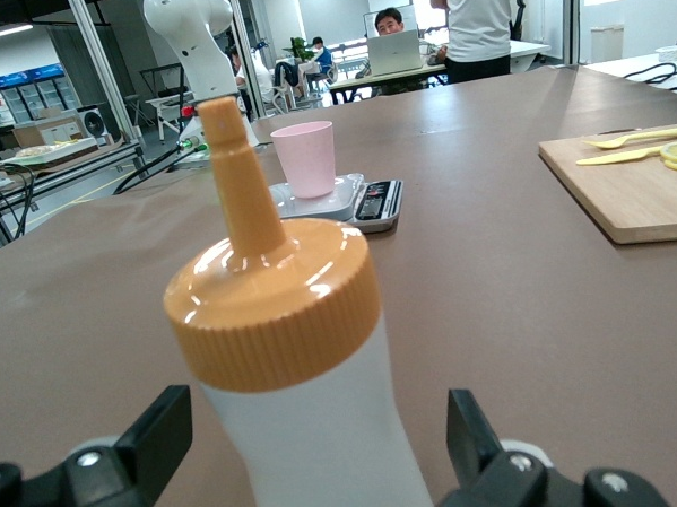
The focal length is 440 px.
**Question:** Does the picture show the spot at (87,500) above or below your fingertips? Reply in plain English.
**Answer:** The spot at (87,500) appears below the fingertips in the picture.

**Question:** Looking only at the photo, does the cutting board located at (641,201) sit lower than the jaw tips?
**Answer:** No.

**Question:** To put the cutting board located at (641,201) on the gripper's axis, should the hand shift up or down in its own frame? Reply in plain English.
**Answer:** Move the gripper up.

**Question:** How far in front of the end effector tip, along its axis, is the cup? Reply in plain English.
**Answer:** 36.7 cm.

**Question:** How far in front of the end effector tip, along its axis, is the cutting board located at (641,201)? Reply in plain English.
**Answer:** 26.6 cm.

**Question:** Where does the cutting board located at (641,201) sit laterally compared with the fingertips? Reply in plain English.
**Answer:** From here, 29.6 cm right.

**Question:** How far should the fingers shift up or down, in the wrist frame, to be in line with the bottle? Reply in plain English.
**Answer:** Approximately 5.4 cm up.

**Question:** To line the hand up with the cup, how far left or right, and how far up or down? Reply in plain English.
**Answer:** Slide 4.0 cm left and 12.7 cm up.

